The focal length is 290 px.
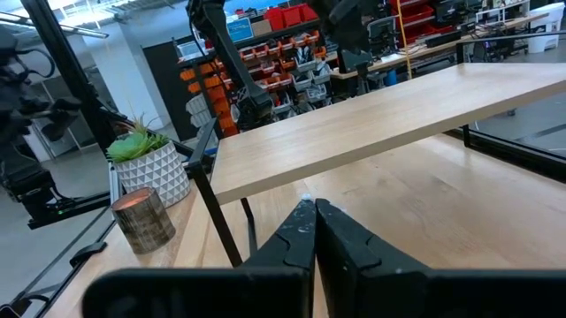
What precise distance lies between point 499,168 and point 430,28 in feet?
11.10

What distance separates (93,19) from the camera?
3.53m

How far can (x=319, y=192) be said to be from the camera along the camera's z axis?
1.666 feet

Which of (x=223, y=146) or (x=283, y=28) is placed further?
(x=283, y=28)

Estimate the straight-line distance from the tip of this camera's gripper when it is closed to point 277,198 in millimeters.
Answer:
428

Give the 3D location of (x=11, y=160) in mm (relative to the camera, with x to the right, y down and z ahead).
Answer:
(-664, -4, 687)

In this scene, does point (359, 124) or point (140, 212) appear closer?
point (359, 124)

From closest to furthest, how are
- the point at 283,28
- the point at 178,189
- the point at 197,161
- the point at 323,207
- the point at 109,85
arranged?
the point at 323,207
the point at 197,161
the point at 178,189
the point at 283,28
the point at 109,85

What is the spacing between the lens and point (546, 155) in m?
0.38

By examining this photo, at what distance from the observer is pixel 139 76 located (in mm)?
3794

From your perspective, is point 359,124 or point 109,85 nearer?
point 359,124

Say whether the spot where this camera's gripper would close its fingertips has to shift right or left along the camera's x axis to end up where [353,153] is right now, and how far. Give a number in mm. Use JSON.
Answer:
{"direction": "right", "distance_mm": 51}

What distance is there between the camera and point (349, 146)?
26.5cm

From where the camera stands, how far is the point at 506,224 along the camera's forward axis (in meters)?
0.32

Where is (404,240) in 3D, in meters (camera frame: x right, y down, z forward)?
(0.144, 0.095, 0.341)

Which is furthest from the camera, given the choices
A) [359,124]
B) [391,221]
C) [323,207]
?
[391,221]

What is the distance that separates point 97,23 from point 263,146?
4.34 m

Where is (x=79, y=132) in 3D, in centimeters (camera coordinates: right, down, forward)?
(-269.8, -39.5, 370.8)

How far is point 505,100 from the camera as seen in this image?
0.26 m

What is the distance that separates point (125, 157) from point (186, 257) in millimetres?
275

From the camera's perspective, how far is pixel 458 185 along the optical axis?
406mm

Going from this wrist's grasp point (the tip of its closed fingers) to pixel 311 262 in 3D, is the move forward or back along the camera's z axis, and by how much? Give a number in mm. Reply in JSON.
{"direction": "back", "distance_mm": 49}

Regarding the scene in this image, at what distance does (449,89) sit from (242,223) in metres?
0.36

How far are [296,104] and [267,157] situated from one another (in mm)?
2190

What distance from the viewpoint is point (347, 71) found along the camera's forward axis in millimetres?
2315

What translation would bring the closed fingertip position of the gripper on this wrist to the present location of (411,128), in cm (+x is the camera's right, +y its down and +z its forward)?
(10.7, -5.0, 15.4)

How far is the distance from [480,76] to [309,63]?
205.1 centimetres
